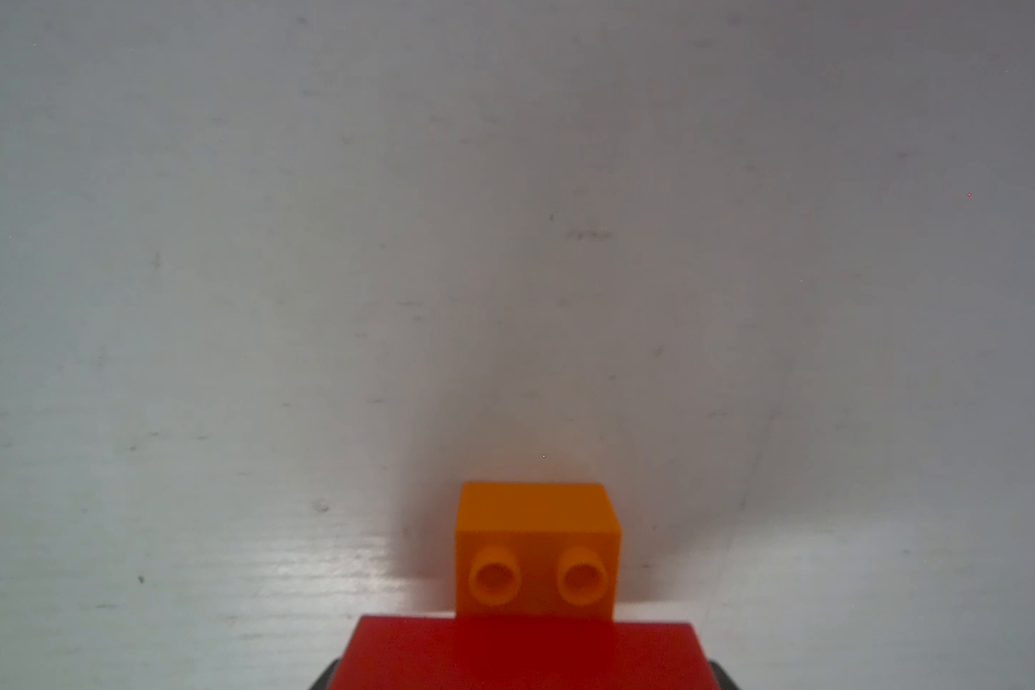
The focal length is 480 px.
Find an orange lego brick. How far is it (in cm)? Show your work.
Position in the image: (537, 535)
Edges: (456, 548), (619, 551)
Span in pixels = √((619 - 456)² + (551 - 548)²) = 163 px
Physical span ≈ 2.8 cm
Distance from the camera = focal length · physical span / span in pixels = 480 · 2.8 / 163 = 8.2 cm
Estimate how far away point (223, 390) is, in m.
0.096
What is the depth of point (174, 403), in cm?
9.6
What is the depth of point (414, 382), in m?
0.098
